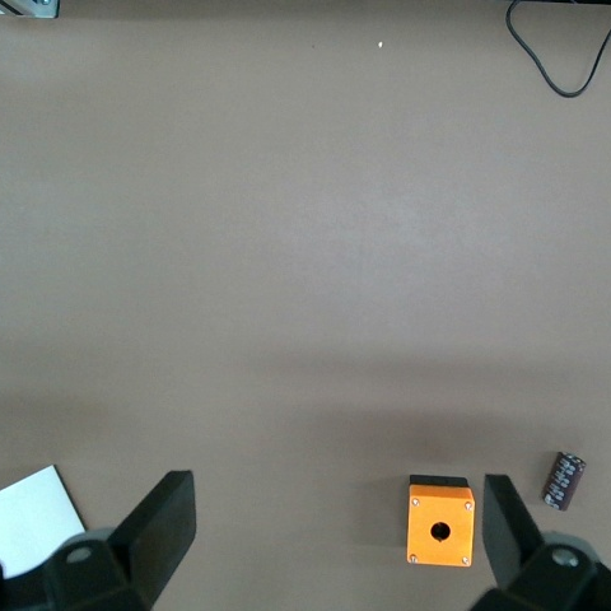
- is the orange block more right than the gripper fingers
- Yes
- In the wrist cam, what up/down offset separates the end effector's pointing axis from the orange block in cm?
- 20.7 centimeters down
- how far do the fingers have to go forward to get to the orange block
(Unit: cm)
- About 35.7 centimeters
